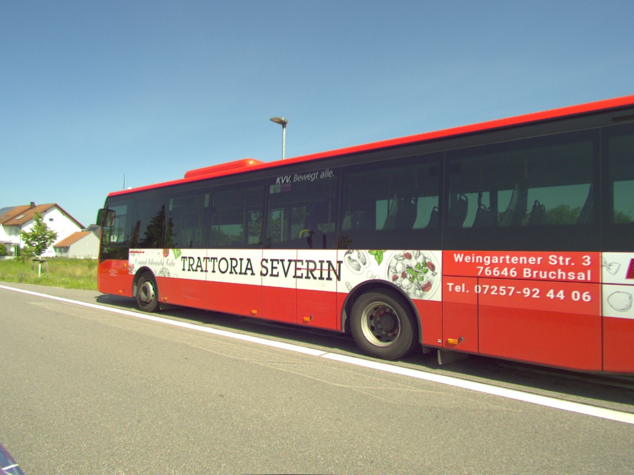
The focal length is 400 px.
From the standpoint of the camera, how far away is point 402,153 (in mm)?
5282

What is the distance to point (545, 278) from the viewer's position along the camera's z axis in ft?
13.9

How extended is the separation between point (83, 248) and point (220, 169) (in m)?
78.4

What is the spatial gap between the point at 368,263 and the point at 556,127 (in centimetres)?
259

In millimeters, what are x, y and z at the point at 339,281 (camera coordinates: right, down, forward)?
(318, 618, 5734)

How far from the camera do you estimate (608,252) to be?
3952mm

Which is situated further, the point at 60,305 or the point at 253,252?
the point at 60,305

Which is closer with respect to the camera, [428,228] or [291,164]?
[428,228]

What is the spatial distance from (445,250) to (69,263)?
71595mm

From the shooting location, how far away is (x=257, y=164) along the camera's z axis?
276 inches

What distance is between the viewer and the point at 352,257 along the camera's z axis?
221 inches

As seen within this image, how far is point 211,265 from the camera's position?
747cm

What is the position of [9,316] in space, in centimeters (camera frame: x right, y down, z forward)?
(-653, 164, 800)

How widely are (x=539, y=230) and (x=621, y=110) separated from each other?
1.31 meters

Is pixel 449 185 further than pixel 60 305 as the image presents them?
No

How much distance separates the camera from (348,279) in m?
5.66

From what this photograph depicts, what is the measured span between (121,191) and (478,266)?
8887 mm

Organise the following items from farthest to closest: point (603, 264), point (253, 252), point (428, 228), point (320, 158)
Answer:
point (253, 252) → point (320, 158) → point (428, 228) → point (603, 264)

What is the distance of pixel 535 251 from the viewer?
432cm

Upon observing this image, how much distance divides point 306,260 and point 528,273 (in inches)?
117

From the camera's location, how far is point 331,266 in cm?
580

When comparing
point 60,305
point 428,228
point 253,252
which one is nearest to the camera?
point 428,228

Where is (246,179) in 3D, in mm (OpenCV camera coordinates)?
(-1306, -1032, 7196)
